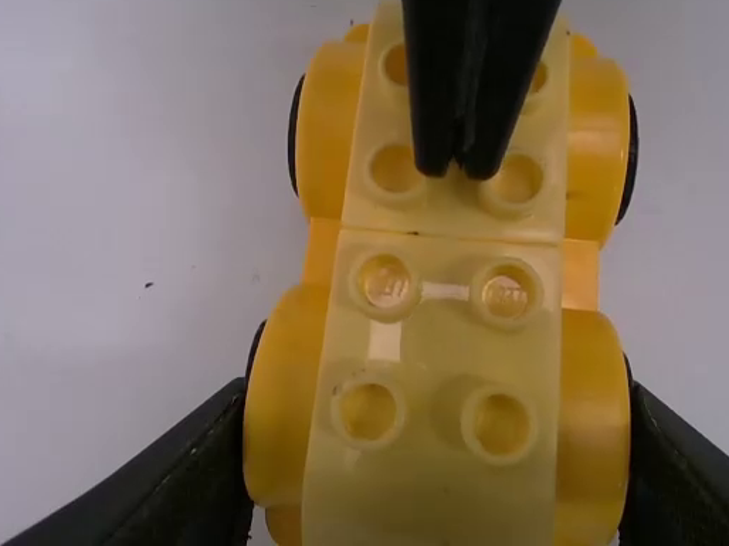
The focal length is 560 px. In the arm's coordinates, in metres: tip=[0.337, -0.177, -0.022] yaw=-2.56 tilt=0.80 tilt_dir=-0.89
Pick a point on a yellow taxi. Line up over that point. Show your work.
Yellow taxi: at (440, 349)
Going straight down, the gripper lands at: (427, 411)
Gap right in the picture: about 0.005 m
Gap up in the picture: about 0.008 m
Picture right, in the arm's axes = (cos(yaw), sin(yaw)) = (cos(-2.56), sin(-2.56)) = (-0.836, -0.549)
Picture up, in the arm's axes = (-sin(yaw), cos(yaw)) = (0.549, -0.836)
Move = gap right * picture right + gap up * picture up = 0.005 * (-0.836, -0.549) + 0.008 * (0.549, -0.836) = (0.000, -0.009) m
New position = tip + move = (0.337, -0.177) + (0.000, -0.009) = (0.337, -0.186) m
Length of the move = sqrt(0.000^2 + (-0.009)^2) = 0.009 m
Lined up before moving (within 0.02 m)? 0.009 < 0.02, so yes
